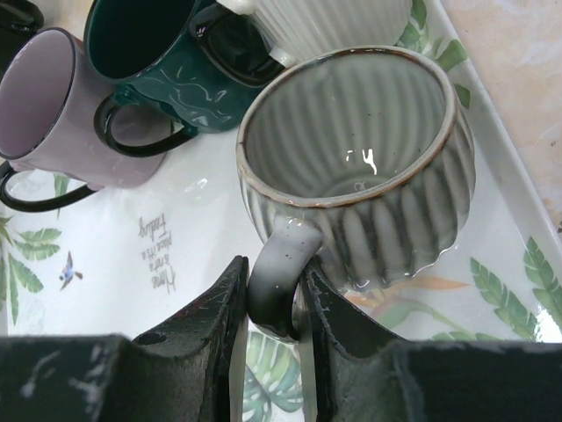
### Estimate depth: the surface at (147, 151). I need it in mm.
250 millimeters

### The surface at (501, 260) closer than the surface at (115, 247)? Yes or no?
Yes

### Along the viewing direction, how far away is the surface at (357, 88)? I need it in mm.
173 millimeters

### is the surface at (477, 307) closer than 300 millimeters to the camera
Yes or no?
Yes

### how far apart the surface at (115, 247) and the surface at (501, 260)
I need it in mm.
270 millimeters

### What's the camera depth reading for the surface at (501, 265)? I need it in mm.
185 millimeters

### Estimate the distance from the camera to the surface at (279, 382). I need it in mm.
225 millimeters

